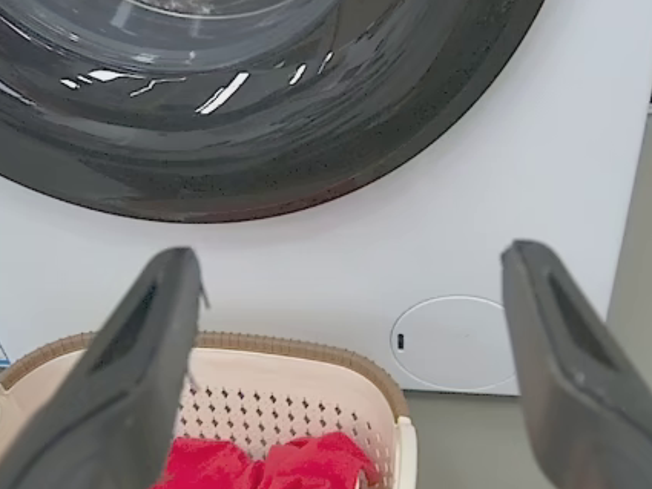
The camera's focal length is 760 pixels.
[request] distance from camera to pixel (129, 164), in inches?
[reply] 21.4 inches
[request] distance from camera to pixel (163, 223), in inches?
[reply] 22.3 inches
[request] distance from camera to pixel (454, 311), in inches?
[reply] 24.0 inches
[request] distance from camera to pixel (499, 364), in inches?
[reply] 25.3 inches
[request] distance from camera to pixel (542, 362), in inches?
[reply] 3.5 inches
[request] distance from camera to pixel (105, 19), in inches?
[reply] 20.7 inches
